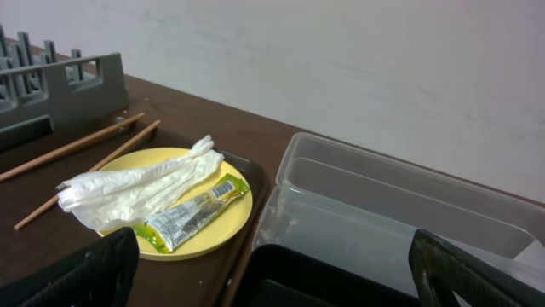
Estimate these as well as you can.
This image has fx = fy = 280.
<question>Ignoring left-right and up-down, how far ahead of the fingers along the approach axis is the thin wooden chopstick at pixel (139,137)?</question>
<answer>I'd say 313 mm.</answer>
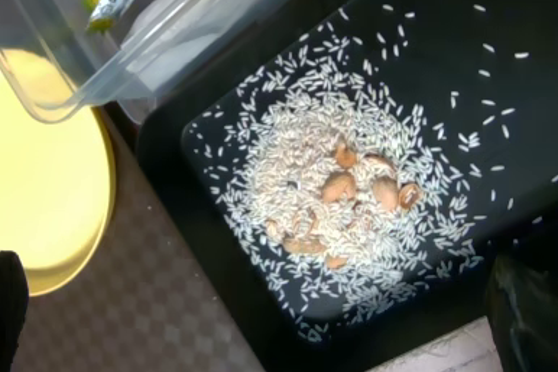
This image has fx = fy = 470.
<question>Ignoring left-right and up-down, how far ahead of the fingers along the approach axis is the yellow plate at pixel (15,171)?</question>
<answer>I'd say 247 mm.</answer>
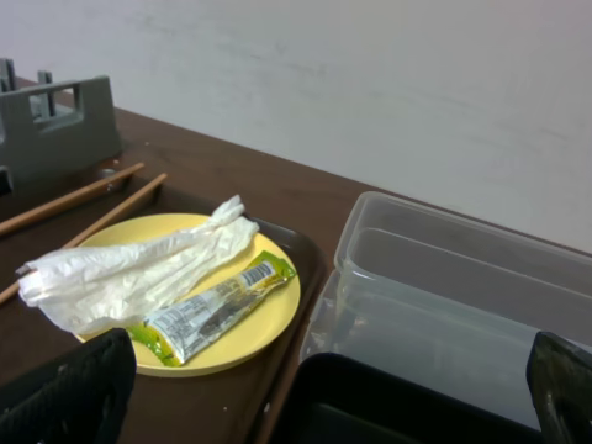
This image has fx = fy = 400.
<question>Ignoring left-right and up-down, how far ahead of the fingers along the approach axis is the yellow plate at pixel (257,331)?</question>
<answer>I'd say 178 mm.</answer>
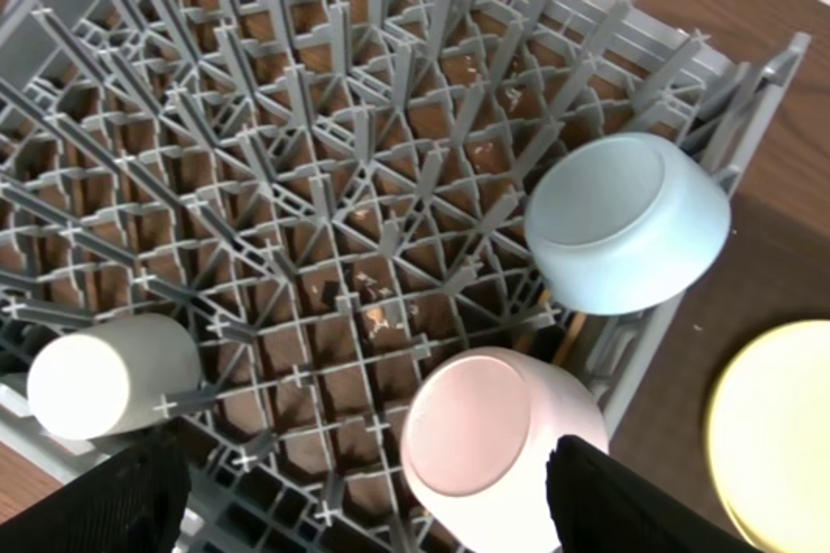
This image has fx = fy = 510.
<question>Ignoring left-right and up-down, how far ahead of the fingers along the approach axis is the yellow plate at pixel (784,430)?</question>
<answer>I'd say 210 mm.</answer>
